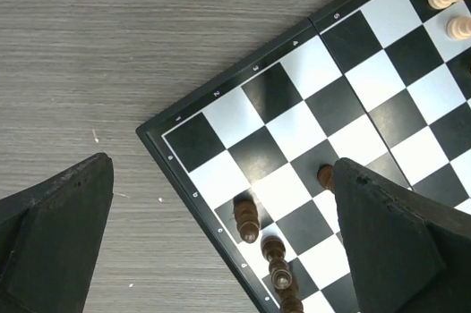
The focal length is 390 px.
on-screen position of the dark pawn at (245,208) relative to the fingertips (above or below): below
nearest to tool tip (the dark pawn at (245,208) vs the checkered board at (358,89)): dark pawn
